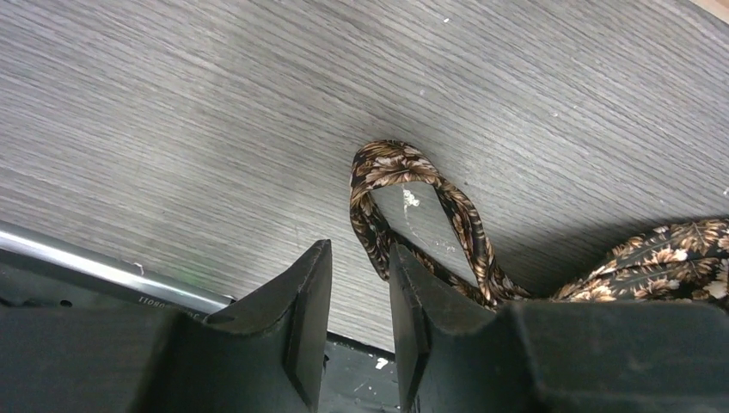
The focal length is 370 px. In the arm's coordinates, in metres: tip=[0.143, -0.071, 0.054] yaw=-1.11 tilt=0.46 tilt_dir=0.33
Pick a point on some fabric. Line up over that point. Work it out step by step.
Fabric: at (669, 264)
Spot straight below the gripper: (356, 233)
Error right in the image ≈ 0.174 m
Error up in the image ≈ -0.035 m
Image right, in the arm's axes = (cos(yaw), sin(yaw)) = (cos(-1.11), sin(-1.11)) = (0.445, -0.896)
Image up, in the arm's axes = (-sin(yaw), cos(yaw)) = (0.896, 0.445)
Move = error right * image right + error up * image up = 0.174 * (0.445, -0.896) + (-0.035) * (0.896, 0.445) = (0.046, -0.171) m
Target = tip + move = (0.143, -0.071) + (0.046, -0.171) = (0.189, -0.242) m
Length of the move = sqrt(0.046^2 + (-0.171)^2) = 0.177 m
Lined up before the move (within 0.02 m)? 0.177 >= 0.02, so no
